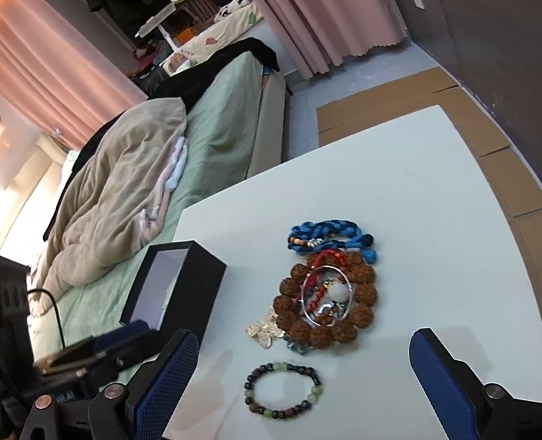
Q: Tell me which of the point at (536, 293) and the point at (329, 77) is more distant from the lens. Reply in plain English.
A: The point at (329, 77).
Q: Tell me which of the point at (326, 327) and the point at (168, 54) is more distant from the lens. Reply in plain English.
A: The point at (168, 54).
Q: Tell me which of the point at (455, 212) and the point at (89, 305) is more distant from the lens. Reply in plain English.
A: The point at (89, 305).
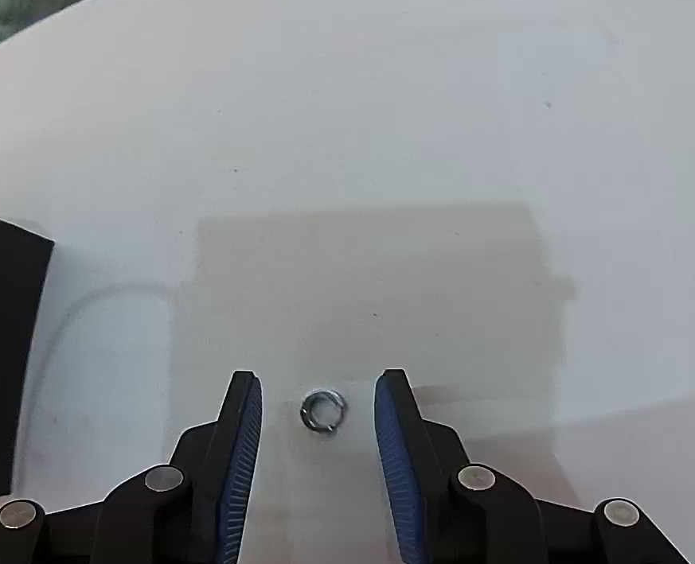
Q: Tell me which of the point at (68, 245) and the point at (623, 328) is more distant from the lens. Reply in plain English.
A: The point at (68, 245).
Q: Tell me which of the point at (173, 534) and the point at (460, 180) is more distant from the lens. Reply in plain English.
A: The point at (460, 180).
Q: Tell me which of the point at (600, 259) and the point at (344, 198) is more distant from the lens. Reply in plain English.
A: The point at (344, 198).
